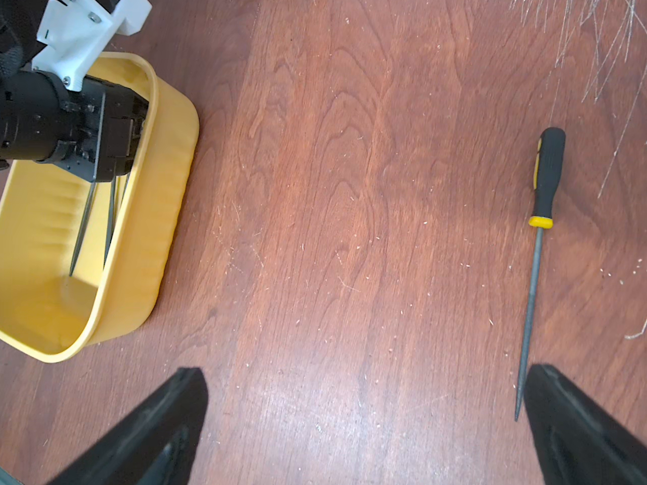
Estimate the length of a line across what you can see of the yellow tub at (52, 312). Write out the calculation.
Physical size ≈ 17.0 cm
Opposite edges: (6, 183), (173, 234)
Size in pixels = √((173 − 6)² + (234 − 183)²) = 175 px
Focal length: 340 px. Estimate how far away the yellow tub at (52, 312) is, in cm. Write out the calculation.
Depth = focal length × physical size ÷ size in pixels = 340 × 17.0 ÷ 175 = 33.0 cm
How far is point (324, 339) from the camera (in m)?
0.26
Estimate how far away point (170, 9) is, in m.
0.38
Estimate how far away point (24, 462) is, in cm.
34.1
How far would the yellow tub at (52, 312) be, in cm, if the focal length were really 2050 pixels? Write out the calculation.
Depth = focal length × physical size ÷ size in pixels = 2050 × 17.0 ÷ 175 = 199.1 cm
